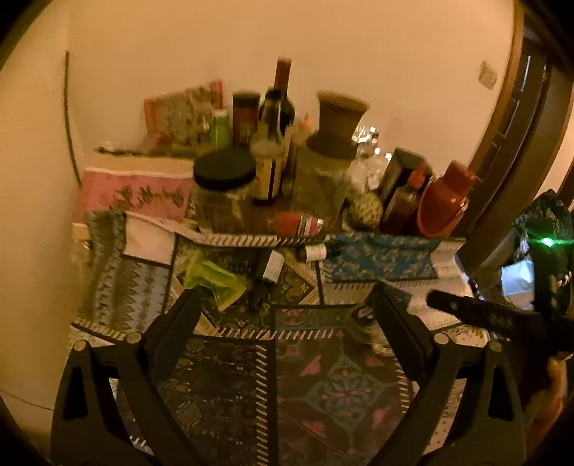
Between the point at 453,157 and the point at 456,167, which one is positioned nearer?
the point at 456,167

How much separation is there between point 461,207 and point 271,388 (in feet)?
1.438

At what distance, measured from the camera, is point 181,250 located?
320mm

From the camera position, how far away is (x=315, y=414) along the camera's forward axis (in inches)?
7.97

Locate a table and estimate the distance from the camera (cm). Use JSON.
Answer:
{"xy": [390, 261], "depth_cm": 40.7}

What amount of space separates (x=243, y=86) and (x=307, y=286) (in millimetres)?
457

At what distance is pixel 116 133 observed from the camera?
44.5 cm

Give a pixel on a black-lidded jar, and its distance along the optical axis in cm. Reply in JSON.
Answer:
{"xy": [224, 189], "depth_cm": 27.3}

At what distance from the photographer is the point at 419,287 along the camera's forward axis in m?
0.367

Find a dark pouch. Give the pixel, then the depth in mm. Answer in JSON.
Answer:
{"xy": [362, 315], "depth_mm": 287}

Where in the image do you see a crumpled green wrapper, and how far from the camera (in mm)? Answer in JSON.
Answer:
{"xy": [215, 280], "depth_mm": 309}

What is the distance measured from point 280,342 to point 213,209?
21.0 cm

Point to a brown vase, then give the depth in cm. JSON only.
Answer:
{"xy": [339, 121], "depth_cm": 26.9}

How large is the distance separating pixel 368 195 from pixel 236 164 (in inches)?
11.11

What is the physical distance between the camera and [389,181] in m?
0.455

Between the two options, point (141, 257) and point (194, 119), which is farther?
point (194, 119)

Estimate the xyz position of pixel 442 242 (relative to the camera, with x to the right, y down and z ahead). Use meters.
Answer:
(0.332, 0.026, 0.386)

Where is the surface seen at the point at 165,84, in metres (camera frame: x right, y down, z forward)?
(-0.300, -0.359, 0.384)

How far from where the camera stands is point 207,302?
0.299m

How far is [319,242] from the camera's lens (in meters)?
0.376

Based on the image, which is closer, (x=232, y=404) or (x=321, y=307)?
(x=232, y=404)

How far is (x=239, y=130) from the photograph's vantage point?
417mm

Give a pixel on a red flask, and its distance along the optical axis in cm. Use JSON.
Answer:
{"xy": [445, 200], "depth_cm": 33.5}
